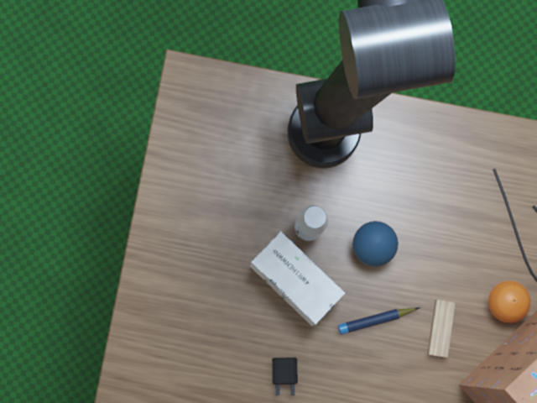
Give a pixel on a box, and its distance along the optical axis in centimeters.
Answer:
(296, 279), 172.5 centimeters

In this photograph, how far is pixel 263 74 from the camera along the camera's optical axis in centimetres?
184.3

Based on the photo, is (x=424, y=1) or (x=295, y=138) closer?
(x=424, y=1)

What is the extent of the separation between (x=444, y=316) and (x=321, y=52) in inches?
38.22

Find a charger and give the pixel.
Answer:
(284, 374)

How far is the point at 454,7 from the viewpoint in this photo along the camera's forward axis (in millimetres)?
2637

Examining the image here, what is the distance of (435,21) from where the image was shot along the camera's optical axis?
108.9cm

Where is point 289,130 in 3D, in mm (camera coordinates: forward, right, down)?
(1799, 32, -105)

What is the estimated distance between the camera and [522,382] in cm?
149.7

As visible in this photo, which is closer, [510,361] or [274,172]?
[510,361]

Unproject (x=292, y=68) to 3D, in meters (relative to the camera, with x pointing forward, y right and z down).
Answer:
(2.607, 0.051, -0.284)

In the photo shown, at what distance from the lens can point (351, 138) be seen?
179.9 centimetres

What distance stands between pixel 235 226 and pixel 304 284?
0.155m

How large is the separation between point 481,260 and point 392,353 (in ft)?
0.630

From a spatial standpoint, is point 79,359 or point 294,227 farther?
point 79,359

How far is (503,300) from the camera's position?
1757mm

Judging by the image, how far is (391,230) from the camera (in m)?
1.766

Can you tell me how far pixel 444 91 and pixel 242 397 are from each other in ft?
3.501

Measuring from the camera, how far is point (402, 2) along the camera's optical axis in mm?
1107
